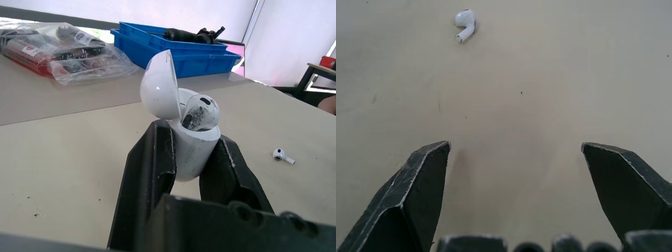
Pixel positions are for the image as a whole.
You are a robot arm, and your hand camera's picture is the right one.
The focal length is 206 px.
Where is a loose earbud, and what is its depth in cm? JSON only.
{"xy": [464, 23], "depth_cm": 16.6}
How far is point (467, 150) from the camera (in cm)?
12.1
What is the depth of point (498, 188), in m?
0.112
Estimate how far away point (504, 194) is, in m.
0.110
